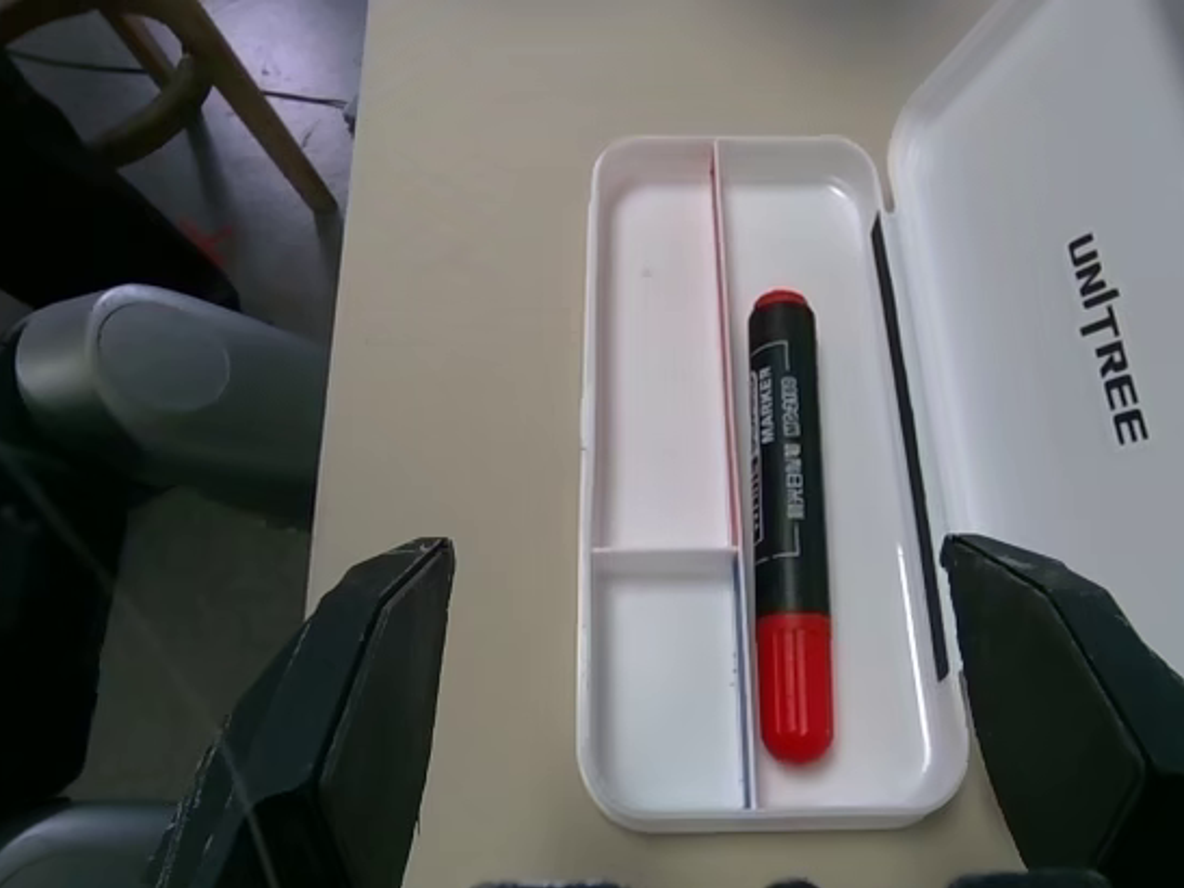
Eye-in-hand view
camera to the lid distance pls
18.5 cm
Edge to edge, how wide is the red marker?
1.8 cm
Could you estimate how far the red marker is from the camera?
20.2 cm
